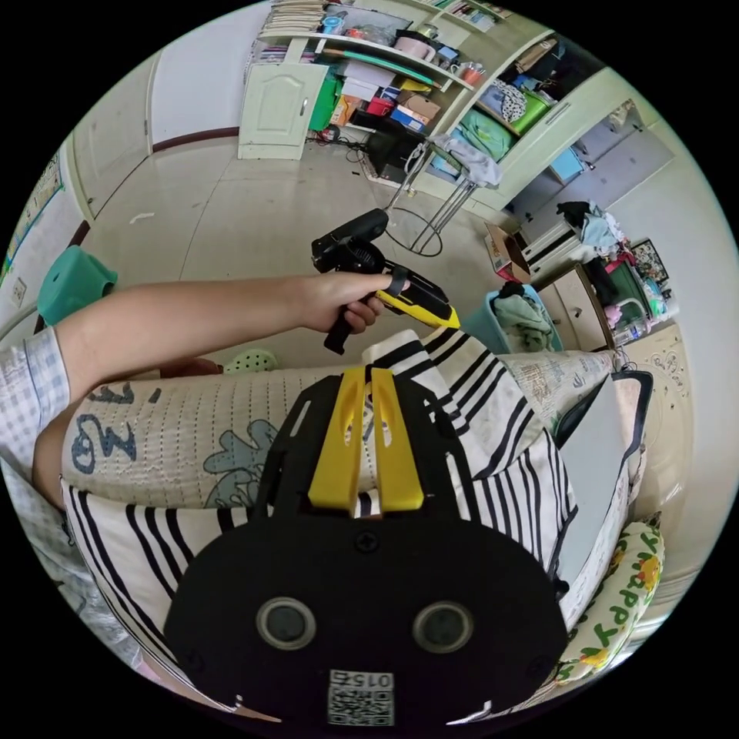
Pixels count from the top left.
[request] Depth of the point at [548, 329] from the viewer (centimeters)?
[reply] Approximately 66 cm
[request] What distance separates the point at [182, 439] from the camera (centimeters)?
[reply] Approximately 12 cm
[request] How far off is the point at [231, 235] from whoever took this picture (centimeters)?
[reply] Approximately 76 cm
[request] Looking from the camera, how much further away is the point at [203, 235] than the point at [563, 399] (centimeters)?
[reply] Approximately 36 cm
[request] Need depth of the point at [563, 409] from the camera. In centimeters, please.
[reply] Approximately 34 cm
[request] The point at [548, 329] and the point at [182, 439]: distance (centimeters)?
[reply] Approximately 101 cm
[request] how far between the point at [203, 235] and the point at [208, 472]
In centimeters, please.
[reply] Approximately 116 cm
